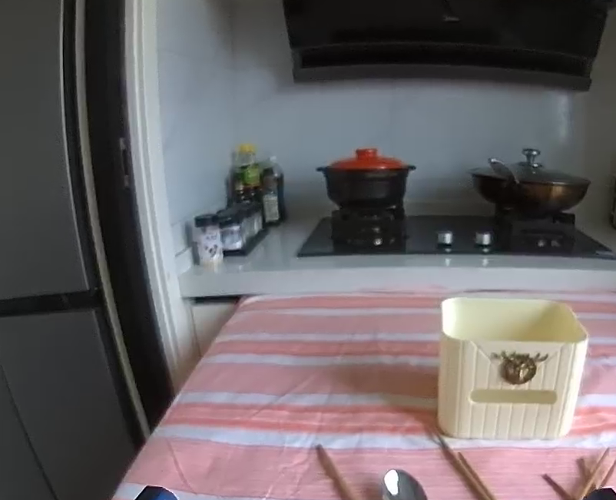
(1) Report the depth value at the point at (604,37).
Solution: 48.7 inches
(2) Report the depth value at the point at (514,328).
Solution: 21.8 inches
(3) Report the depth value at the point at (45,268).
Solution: 39.8 inches
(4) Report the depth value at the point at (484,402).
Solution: 18.4 inches
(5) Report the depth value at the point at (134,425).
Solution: 42.6 inches
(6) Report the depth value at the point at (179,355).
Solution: 39.7 inches
